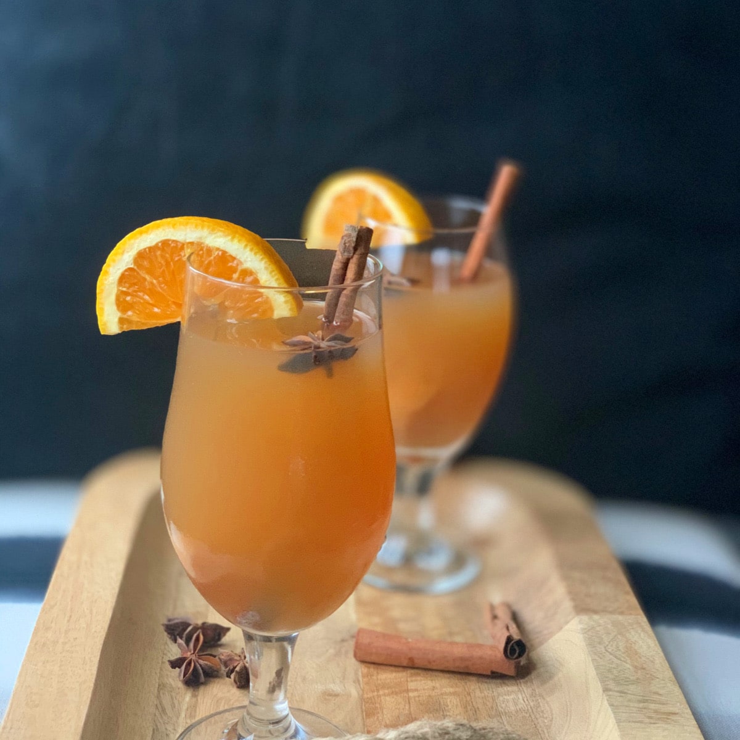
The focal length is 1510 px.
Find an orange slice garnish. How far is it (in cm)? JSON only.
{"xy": [162, 274], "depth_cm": 54.9}
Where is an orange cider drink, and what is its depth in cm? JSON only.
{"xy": [438, 377], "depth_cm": 69.1}
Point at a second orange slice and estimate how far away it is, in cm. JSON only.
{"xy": [362, 207], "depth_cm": 70.0}
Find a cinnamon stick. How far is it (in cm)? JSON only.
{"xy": [430, 654], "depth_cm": 61.7}
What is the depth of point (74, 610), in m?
0.612
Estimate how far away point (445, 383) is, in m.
0.693
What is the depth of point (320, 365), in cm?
52.7
